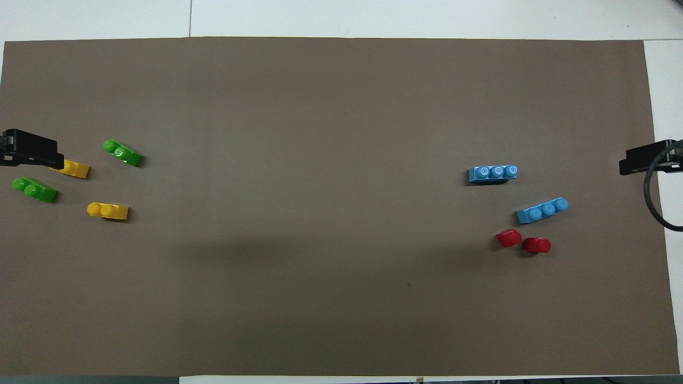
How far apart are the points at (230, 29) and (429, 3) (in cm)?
50.0
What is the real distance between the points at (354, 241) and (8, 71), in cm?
95.2
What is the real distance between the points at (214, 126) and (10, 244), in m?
0.539
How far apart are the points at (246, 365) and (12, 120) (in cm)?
81.2
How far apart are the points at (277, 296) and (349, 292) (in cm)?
16.5
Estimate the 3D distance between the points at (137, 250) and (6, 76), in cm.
56.0
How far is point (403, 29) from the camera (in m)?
0.908
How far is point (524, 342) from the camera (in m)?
0.817
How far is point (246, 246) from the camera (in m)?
0.848
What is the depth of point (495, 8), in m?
0.914
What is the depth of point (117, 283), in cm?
83.8
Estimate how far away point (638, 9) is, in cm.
91.5
